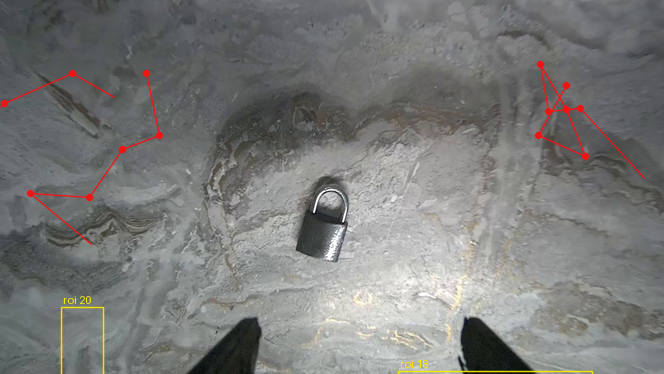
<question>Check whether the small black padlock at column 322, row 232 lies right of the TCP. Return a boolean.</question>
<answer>false</answer>
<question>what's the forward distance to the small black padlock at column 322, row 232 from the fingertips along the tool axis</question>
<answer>About 9.3 cm.</answer>
